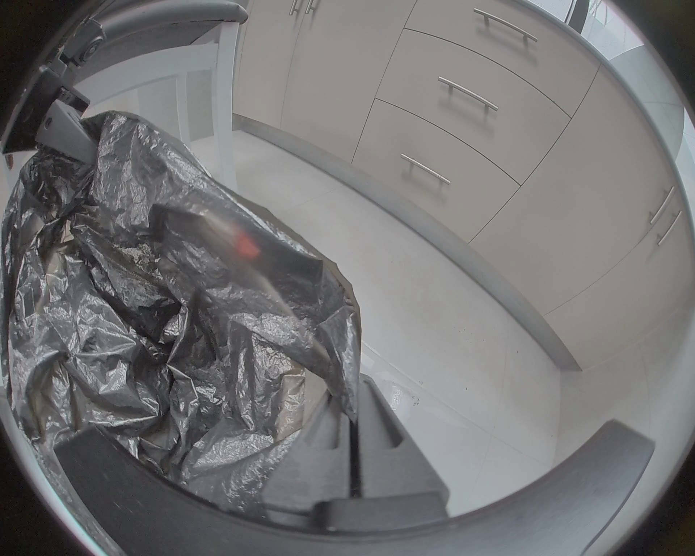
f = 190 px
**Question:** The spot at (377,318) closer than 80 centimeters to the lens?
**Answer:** Yes.

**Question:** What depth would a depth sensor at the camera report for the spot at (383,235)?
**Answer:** Approximately 57.3 centimeters.

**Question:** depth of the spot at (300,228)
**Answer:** 49.0 centimeters.

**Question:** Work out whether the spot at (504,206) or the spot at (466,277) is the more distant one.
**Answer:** I think the spot at (466,277).

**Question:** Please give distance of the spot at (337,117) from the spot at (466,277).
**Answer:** Best guess: 69.2 centimeters.

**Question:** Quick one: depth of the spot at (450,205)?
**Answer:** Around 47.1 centimeters.

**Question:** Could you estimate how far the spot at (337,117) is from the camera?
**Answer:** 48.2 centimeters.

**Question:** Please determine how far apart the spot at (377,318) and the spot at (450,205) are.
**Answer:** The distance is about 37.7 centimeters.

